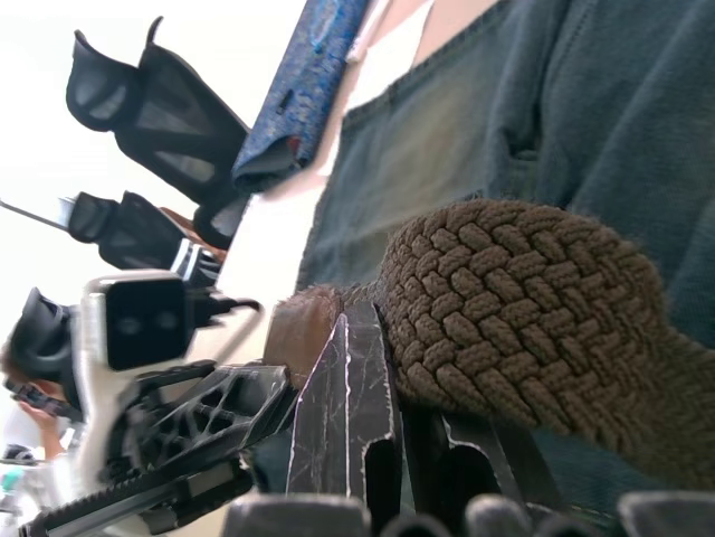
Which is the far one, pixel (507, 74) or pixel (354, 34)? Pixel (354, 34).
What distance is pixel (442, 138) from the camera at? ~320 mm.
pixel (544, 88) vs pixel (454, 303), which is further away Pixel (544, 88).
does pixel (330, 416) sit closer to the lens than pixel (450, 111) does
True or false? True.
Between pixel (354, 34) and pixel (544, 88), how far is it? ~451 mm.
How far is pixel (442, 138) to pixel (330, 416)? ~291 mm.
